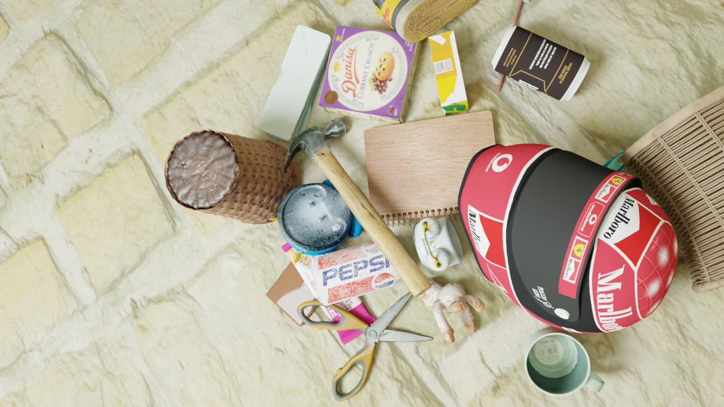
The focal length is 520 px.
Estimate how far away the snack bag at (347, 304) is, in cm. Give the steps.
Edges: (286, 242), (350, 341)
Real size: about 19.7 cm
Size in the image = sqrt((350 - 286)^2 + (341 - 242)^2) = 118 px
Depth = focal length * real size / size in the image = 520 * 19.7 / 118 = 86.8 cm
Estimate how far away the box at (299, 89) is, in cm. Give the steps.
Edges: (316, 30), (276, 137)
Real size: about 20.0 cm
Size in the image = sqrt((316 - 276)^2 + (137 - 30)^2) = 114 px
Depth = focal length * real size / size in the image = 520 * 20.0 / 114 = 91.2 cm
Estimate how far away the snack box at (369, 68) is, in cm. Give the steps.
Edges: (379, 29), (359, 117)
Real size: about 15.2 cm
Size in the image = sqrt((379 - 359)^2 + (117 - 29)^2) = 90 px
Depth = focal length * real size / size in the image = 520 * 15.2 / 90 = 87.8 cm
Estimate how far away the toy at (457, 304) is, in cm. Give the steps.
Edges: (430, 280), (474, 331)
Real size: about 10.5 cm
Size in the image = sqrt((474 - 430)^2 + (331 - 280)^2) = 67 px
Depth = focal length * real size / size in the image = 520 * 10.5 / 67 = 81.5 cm
